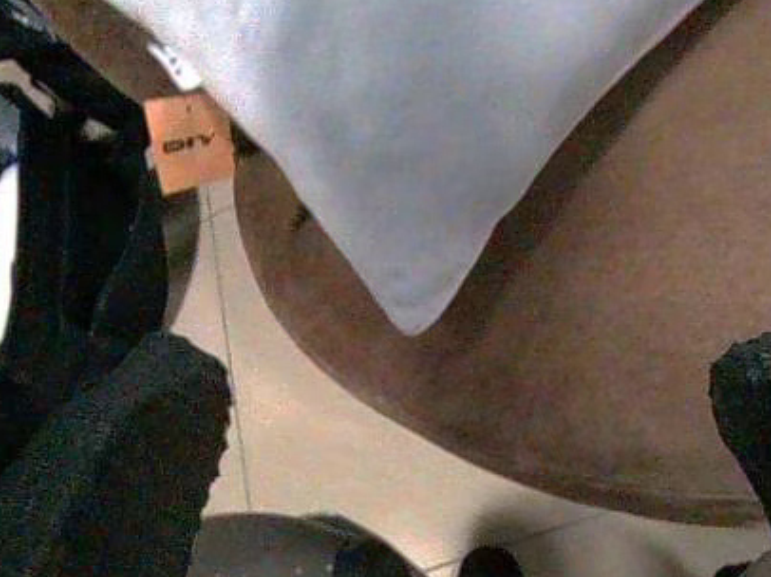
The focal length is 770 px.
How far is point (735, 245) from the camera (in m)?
0.356
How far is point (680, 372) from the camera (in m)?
0.361
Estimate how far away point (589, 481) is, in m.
0.401
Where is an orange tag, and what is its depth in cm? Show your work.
Location: (190, 145)
Opposite edges: (183, 96), (196, 188)
Apparent size = √((196 - 183)² + (188 - 96)²) = 93 px
Physical size ≈ 4.8 cm
Distance = focal length · physical size / apparent size = 770 · 4.8 / 93 = 39.7 cm
